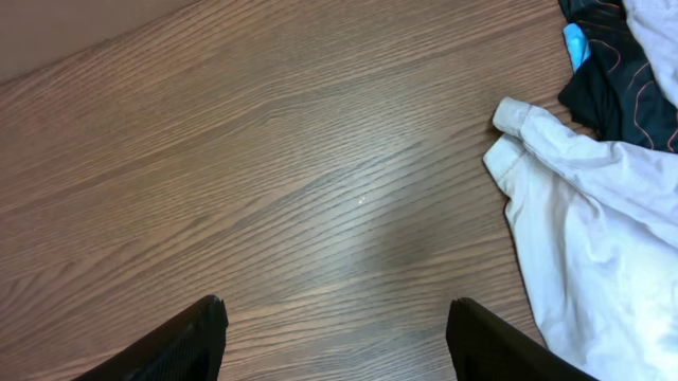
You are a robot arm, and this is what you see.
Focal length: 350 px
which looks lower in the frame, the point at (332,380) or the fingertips In the frame, the point at (332,380) appears lower than the fingertips.
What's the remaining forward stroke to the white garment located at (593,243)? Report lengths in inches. About 8 in, forward only.
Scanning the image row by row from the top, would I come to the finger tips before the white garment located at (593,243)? No.
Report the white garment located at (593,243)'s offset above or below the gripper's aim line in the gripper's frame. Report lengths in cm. In the gripper's own frame, the vertical correction needed to align with the white garment located at (593,243) is 11 cm down.
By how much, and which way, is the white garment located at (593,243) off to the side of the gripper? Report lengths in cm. For the white garment located at (593,243): 24 cm to the right.
